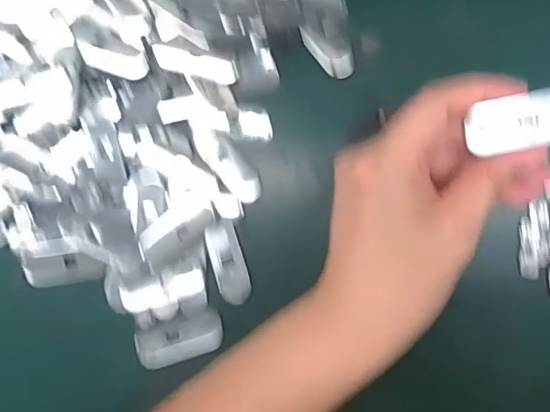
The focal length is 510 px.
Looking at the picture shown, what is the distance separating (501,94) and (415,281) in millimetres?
88

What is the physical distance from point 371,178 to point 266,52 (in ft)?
0.438

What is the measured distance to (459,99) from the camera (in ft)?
0.671

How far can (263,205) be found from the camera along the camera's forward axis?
0.306 meters

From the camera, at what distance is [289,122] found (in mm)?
304

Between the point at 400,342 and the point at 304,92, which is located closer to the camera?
the point at 400,342

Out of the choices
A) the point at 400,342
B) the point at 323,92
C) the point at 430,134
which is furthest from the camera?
the point at 323,92

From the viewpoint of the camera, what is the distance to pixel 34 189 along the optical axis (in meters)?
0.316

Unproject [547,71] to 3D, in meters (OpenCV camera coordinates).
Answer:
(0.160, -0.078, 0.280)

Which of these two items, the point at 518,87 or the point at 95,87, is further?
the point at 95,87

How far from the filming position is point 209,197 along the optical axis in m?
0.303

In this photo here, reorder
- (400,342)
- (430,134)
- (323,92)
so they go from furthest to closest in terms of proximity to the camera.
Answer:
(323,92)
(400,342)
(430,134)

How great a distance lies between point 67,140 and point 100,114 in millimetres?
25

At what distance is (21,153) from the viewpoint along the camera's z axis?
1.027 ft

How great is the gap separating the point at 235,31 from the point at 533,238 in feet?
0.690

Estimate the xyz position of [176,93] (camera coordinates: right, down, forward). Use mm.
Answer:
(-58, -68, 304)

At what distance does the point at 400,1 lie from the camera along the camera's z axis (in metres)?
0.294

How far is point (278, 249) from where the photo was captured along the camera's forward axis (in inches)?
12.09

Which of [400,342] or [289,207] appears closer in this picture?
[400,342]

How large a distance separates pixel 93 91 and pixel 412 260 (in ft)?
0.686

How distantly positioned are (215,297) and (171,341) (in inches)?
1.38

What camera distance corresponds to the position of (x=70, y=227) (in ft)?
1.029

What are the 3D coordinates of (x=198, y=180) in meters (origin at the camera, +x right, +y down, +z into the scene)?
(-0.044, -0.016, 0.305)
